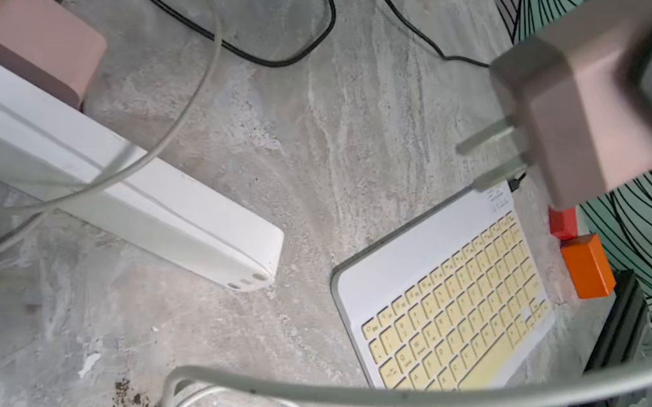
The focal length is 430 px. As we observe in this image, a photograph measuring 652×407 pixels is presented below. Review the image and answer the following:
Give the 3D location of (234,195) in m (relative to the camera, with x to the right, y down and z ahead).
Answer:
(-0.054, -0.003, 0.249)

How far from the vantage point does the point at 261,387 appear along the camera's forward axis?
22.2 centimetres

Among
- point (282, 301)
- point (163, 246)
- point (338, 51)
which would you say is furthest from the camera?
point (338, 51)

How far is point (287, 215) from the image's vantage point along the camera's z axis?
0.882 feet

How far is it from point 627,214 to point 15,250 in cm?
66.1

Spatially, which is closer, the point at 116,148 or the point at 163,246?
the point at 116,148

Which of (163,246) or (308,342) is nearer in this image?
(163,246)

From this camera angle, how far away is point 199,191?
0.189 m

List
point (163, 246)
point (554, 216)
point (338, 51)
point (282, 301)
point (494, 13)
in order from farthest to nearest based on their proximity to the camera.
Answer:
point (494, 13), point (554, 216), point (338, 51), point (282, 301), point (163, 246)

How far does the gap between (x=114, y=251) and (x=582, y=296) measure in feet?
1.571

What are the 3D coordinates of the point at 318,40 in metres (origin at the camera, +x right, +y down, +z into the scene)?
(-0.007, -0.105, 0.314)

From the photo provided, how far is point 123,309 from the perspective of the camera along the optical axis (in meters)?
0.196

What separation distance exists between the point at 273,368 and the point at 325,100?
0.580ft

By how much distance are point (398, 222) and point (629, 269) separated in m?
0.454

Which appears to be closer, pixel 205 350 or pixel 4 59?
pixel 4 59

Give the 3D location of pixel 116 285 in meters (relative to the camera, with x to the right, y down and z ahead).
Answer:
(-0.101, 0.037, 0.197)

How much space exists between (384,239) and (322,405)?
12.0cm

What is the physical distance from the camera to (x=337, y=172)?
30.4cm

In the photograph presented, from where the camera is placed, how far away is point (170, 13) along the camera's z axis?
0.255 m

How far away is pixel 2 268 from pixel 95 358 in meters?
0.053

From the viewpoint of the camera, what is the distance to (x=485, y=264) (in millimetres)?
378

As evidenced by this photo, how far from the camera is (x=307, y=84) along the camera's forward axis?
1.013 ft

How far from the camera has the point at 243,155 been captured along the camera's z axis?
0.261 m
